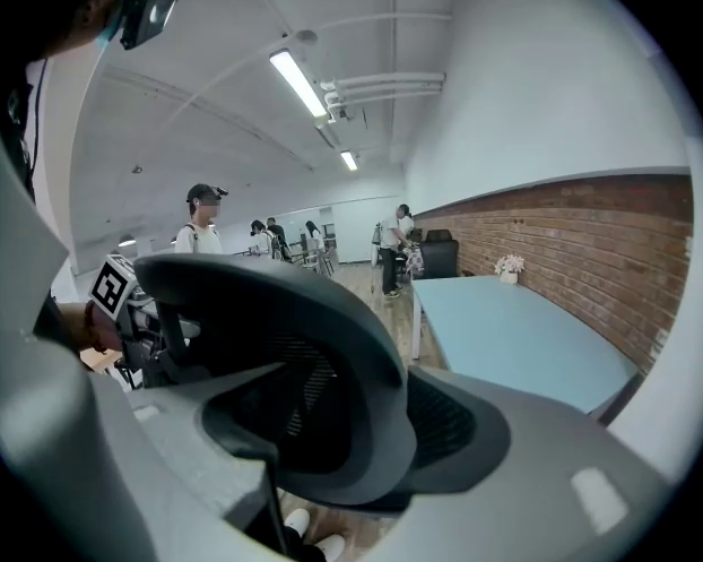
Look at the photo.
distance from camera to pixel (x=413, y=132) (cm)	273
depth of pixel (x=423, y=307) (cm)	91
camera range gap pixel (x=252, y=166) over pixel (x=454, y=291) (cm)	258
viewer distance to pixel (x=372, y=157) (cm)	415
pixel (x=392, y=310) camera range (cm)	250
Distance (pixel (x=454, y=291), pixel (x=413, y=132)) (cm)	352
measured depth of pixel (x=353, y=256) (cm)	557
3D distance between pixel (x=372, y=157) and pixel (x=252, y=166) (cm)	319
